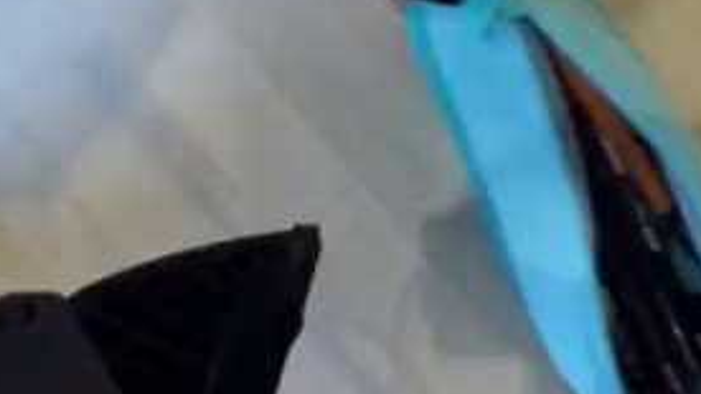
Prompt: Nearer to camera: the point at x=356, y=161, or the point at x=626, y=240?
1: the point at x=626, y=240
2: the point at x=356, y=161
Response: 1

Prompt: Quick check: how far is the point at x=303, y=207 from the point at x=626, y=240?
1: 6.1 inches
2: 12.8 inches
Response: 1

Prompt: What depth does the camera see the point at x=425, y=199 at?
1: 56.2 inches
2: 30.9 inches
3: 102.2 inches
4: 17.0 inches
Response: 4

Prompt: Estimate the camera's range to the point at x=130, y=169.
1: 6.2 inches
2: 18.4 inches
3: 10.7 inches
Response: 2

Prompt: Compute the depth of the point at x=303, y=207 in camera coordinates.
1: 17.6 inches
2: 41.3 inches
3: 27.0 inches
Response: 1

Prompt: Range to the point at x=364, y=151?
1: 17.3 inches
2: 27.9 inches
3: 45.2 inches
Response: 1

